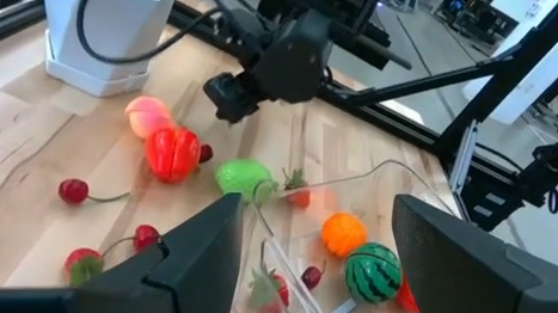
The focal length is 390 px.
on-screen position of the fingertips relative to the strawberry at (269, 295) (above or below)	above
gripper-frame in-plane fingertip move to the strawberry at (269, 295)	left by 2.5 cm, down by 21.0 cm
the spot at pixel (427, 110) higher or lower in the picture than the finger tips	higher
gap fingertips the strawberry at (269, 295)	29.2 cm
